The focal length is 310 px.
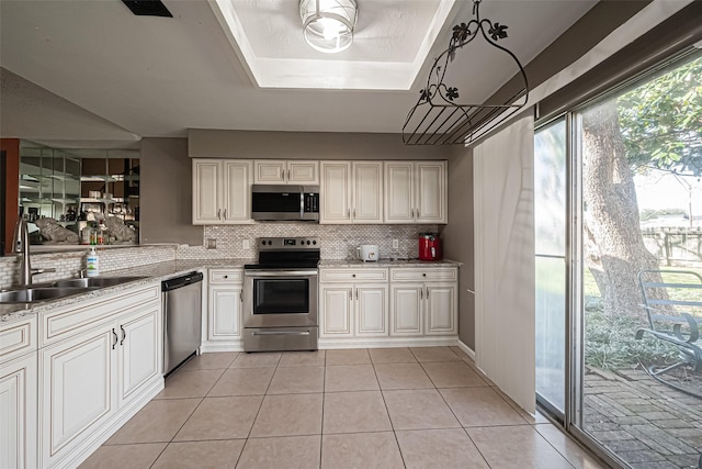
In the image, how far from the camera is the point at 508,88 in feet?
7.88

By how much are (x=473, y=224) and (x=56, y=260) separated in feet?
11.2

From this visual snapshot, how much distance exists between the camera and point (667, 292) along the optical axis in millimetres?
1392

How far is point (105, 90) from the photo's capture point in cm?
252

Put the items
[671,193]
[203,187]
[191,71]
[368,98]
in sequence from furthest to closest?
[203,187] > [368,98] > [191,71] > [671,193]

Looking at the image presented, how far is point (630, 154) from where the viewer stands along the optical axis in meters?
1.57

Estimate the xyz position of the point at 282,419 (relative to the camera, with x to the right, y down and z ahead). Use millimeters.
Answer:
(-465, 1250, 2094)

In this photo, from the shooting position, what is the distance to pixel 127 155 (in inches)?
148

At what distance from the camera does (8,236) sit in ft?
8.20

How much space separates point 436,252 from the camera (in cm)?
376

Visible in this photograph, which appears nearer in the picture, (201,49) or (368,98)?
(201,49)

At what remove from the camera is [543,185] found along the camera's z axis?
217 centimetres

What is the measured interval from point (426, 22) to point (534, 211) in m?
1.40

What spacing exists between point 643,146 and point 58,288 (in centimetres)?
338

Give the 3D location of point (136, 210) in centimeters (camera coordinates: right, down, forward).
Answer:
(-261, -29, 376)

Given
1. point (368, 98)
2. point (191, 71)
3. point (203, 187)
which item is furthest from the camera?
point (203, 187)

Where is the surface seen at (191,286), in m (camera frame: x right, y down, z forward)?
(-1.56, 0.50, 3.02)

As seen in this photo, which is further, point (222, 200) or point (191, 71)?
point (222, 200)

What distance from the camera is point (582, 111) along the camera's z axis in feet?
6.05

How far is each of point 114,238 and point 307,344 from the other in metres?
2.53

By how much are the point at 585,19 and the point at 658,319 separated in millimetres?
1564

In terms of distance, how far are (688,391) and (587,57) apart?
1.64 metres
